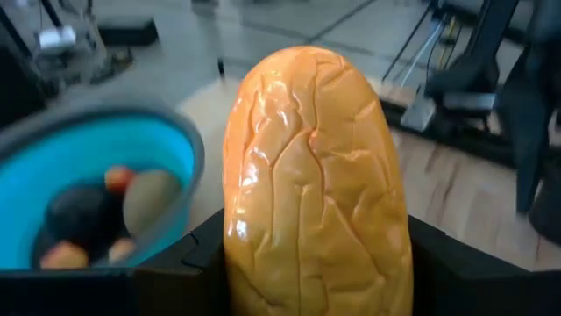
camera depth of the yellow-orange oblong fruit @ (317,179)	6.5 cm
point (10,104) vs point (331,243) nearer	point (331,243)
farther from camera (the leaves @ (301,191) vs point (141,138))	not in view
